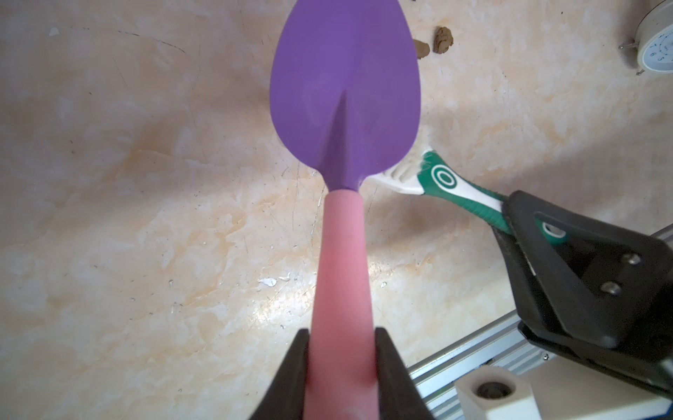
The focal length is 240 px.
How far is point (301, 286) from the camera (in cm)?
24.6
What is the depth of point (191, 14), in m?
0.201
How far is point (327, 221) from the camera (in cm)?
9.8
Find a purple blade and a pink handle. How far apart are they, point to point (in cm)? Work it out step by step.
Purple blade: at (344, 93), depth: about 11.6 cm
Pink handle: at (342, 385), depth: about 6.6 cm
Difference across the image: about 9.9 cm
Depth difference = 11.6 - 6.6 = 5.0 cm
Distance = sqrt(difference across the image^2 + depth difference^2) = sqrt(9.9^2 + 5.0^2) = 11.1 cm
